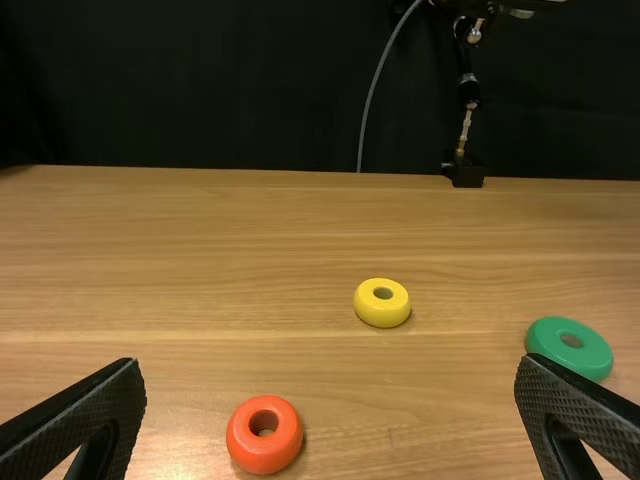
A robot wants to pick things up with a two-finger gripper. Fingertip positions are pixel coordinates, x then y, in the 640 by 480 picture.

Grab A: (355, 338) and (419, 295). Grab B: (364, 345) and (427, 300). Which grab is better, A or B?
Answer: A

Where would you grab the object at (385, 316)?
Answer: [[340, 301], [421, 317]]

